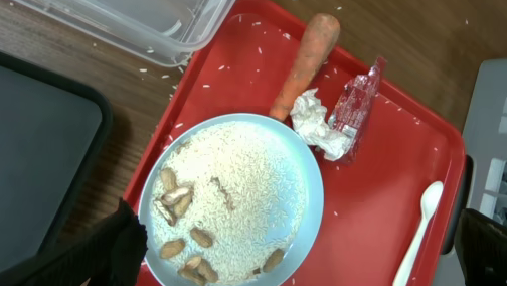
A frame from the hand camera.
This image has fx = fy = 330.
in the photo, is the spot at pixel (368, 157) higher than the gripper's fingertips yes
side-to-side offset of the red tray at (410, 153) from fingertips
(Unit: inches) right 6.0 in
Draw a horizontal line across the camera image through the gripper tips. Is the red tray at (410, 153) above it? yes
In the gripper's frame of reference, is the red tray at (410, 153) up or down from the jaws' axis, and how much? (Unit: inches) down 7.0 in
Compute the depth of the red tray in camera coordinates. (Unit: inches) 17.7 in
